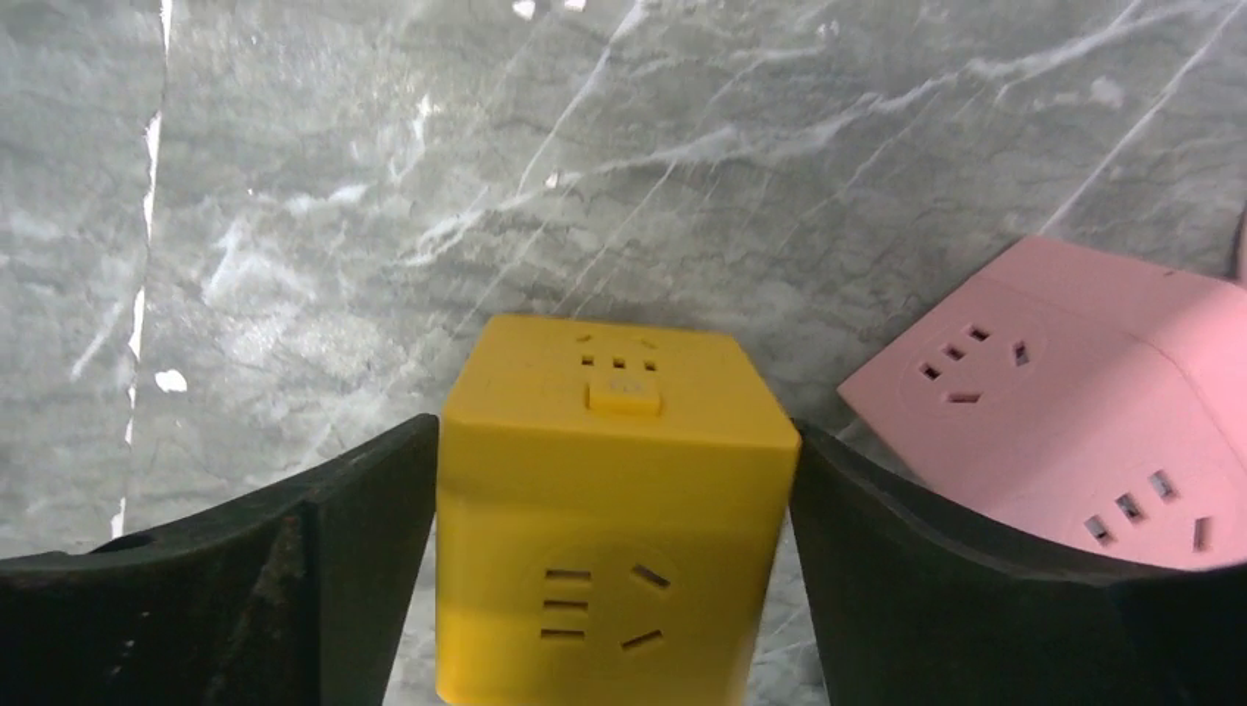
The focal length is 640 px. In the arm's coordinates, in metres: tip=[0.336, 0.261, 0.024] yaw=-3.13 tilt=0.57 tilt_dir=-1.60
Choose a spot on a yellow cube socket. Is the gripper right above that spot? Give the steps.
Yellow cube socket: pixel (621, 441)
Going straight down, the gripper lands at: (610, 430)
Error right in the picture ≈ 0.002 m
Error up in the picture ≈ 0.019 m
Picture right, in the arm's axes = (cos(yaw), sin(yaw)) = (cos(-3.13), sin(-3.13)) = (-1.000, -0.012)
Picture up, in the arm's axes = (-sin(yaw), cos(yaw)) = (0.012, -1.000)
Move = error right × picture right + error up × picture up = 0.002 × (-1.000, -0.012) + 0.019 × (0.012, -1.000) = (-0.002, -0.019) m
Target = tip + move = (0.336, 0.261) + (-0.002, -0.019) = (0.334, 0.242) m
Distance to move = √((-0.002)² + (-0.019)²) = 0.019 m
Lined up (within 0.02 m)? 0.019 < 0.02, so yes
